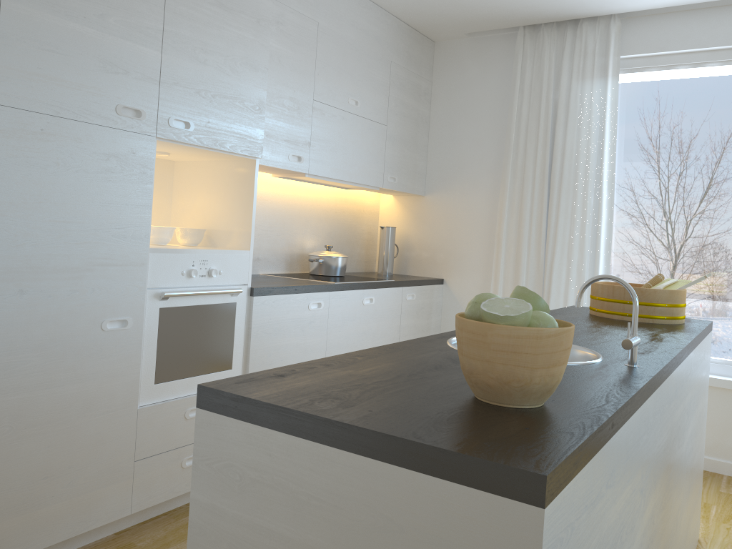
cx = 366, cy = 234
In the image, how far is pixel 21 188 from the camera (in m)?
2.01

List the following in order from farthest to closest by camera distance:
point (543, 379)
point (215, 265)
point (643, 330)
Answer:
point (215, 265) → point (643, 330) → point (543, 379)

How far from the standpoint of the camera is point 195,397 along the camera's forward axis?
2.66m

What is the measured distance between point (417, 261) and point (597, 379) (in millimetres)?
3397

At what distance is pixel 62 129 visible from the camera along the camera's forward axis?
2.11 m

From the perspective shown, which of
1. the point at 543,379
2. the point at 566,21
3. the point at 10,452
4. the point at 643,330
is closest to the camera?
the point at 543,379

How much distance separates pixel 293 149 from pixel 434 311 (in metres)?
1.72

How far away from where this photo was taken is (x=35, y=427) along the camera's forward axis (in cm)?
209

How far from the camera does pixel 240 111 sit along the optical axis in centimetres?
280

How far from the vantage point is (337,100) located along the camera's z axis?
12.3ft

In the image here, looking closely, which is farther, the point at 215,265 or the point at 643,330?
the point at 215,265

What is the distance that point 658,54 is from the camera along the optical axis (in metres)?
3.92

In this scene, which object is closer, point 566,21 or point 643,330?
point 643,330

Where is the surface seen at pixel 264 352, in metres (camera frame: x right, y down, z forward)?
(-0.49, 0.56, 3.01)

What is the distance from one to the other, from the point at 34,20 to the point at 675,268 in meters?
3.59

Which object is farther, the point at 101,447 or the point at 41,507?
the point at 101,447

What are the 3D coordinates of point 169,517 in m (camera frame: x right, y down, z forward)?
(-0.82, 1.18, 2.63)

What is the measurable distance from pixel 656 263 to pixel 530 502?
3.55m

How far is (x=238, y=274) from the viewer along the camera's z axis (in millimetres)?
2867

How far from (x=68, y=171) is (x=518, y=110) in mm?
3033

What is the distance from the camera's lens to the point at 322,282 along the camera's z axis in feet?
11.5

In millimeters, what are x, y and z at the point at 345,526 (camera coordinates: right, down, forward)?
(-29, 418, 906)

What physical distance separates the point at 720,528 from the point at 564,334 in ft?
8.30
